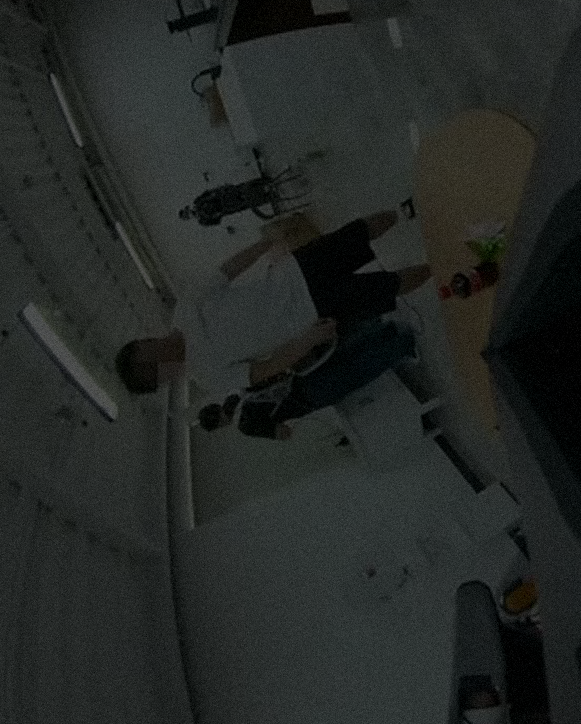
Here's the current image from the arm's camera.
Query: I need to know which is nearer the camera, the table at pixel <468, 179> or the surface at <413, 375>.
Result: the table at pixel <468, 179>
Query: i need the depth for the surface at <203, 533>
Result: ~9.2 ft
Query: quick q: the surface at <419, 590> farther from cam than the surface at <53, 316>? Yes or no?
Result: no
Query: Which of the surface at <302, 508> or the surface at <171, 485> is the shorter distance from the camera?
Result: the surface at <302, 508>
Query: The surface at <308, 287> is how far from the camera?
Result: ~4.4 ft
